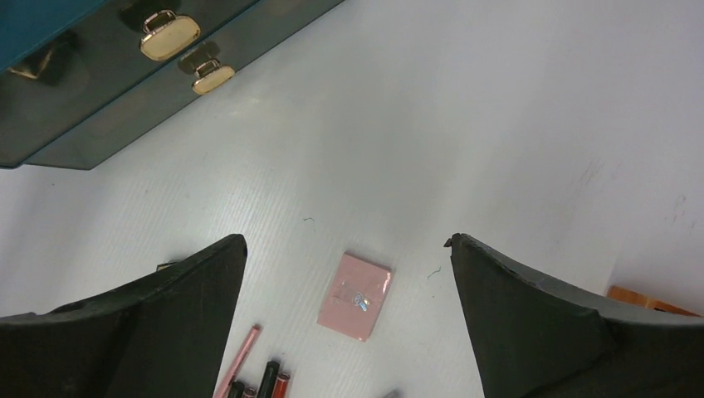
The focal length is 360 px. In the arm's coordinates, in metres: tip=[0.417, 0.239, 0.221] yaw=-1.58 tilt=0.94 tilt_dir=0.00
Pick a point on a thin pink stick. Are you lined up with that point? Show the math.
Thin pink stick: at (250, 339)
Going straight down, the gripper lands at: (350, 227)
Gap right in the image ≈ -0.099 m
Gap up in the image ≈ -0.111 m
Image right, in the arm's axes = (cos(yaw), sin(yaw)) = (cos(-1.58), sin(-1.58)) = (-0.009, -1.000)
Image up, in the arm's axes = (-sin(yaw), cos(yaw)) = (1.000, -0.009)
Move = gap right · image right + gap up · image up = -0.099 · (-0.009, -1.000) + (-0.111) · (1.000, -0.009) = (-0.110, 0.100) m
Goal = tip + move = (0.417, 0.239) + (-0.110, 0.100) = (0.307, 0.339) m
Length of the move = √((-0.110)² + 0.100²) = 0.149 m
Lined up (within 0.02 m)? 0.149 ≥ 0.02, so no
